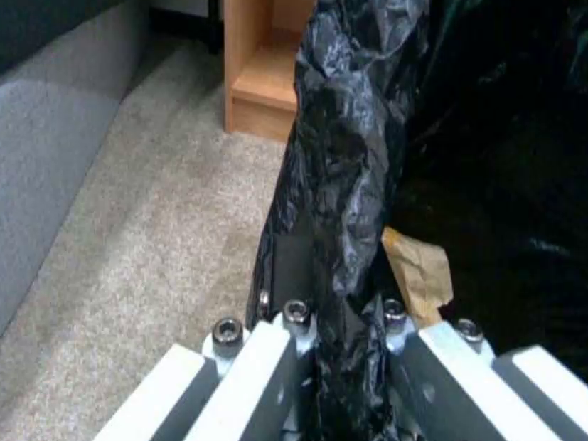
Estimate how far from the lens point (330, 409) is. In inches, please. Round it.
4 in

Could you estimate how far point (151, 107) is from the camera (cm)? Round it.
67 cm

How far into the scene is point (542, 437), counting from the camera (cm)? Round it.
6 cm

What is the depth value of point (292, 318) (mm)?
101 mm

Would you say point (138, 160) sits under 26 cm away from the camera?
No

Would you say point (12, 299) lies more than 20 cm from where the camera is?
Yes

